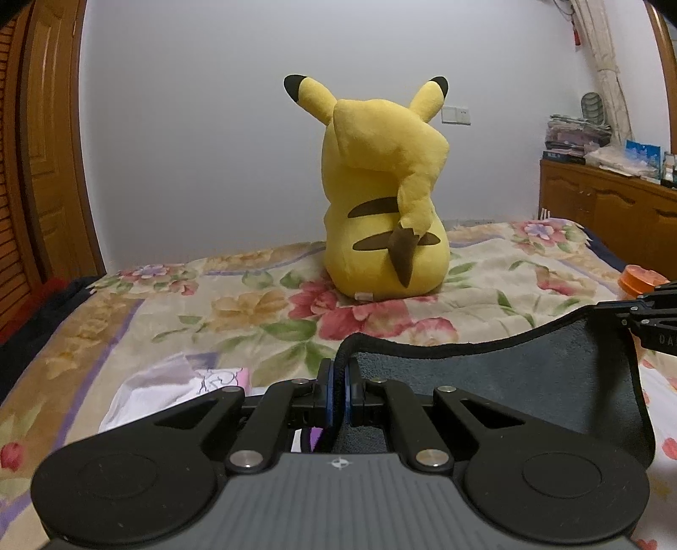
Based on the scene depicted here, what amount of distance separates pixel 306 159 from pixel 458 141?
2.558 ft

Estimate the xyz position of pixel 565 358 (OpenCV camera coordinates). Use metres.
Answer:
(0.179, 0.052, 0.203)

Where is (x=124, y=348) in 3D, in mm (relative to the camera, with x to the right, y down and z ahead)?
(-346, 88, 407)

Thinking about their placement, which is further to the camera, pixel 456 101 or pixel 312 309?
pixel 456 101

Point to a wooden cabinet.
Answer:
(614, 212)

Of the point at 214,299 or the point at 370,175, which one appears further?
the point at 214,299

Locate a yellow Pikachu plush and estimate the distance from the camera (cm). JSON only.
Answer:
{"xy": [383, 203], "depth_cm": 50.1}

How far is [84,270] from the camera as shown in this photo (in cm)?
119.9

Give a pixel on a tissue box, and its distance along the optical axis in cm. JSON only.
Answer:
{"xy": [178, 385], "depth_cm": 23.5}

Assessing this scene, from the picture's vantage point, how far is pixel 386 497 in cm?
4.9

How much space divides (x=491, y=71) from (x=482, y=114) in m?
0.285

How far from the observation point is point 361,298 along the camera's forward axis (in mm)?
540

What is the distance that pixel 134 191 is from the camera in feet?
4.202

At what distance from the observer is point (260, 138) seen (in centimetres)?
129.0

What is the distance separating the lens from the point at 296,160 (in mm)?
1358

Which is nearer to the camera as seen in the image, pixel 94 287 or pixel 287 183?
pixel 94 287

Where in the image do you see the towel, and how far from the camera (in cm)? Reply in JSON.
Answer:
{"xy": [508, 381], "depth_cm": 19.3}

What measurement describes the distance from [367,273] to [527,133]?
5.319 ft

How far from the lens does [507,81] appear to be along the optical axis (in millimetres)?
1266

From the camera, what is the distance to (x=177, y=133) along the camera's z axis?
1.205 meters

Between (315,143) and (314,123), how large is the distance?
0.320 ft
